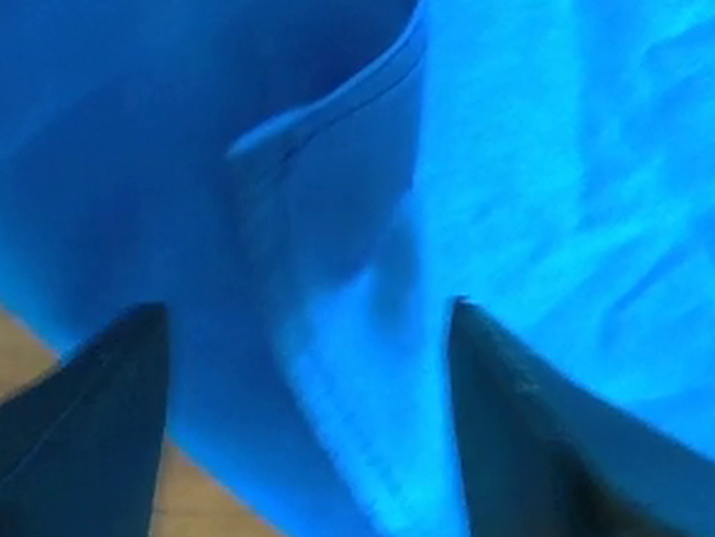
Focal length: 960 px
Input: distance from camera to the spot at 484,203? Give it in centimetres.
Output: 16.7
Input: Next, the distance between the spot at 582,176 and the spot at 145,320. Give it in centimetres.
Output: 7.9
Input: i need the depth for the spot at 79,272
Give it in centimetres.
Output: 15.3
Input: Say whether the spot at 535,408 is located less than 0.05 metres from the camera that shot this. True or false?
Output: False.
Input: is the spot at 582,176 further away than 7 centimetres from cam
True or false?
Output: True.
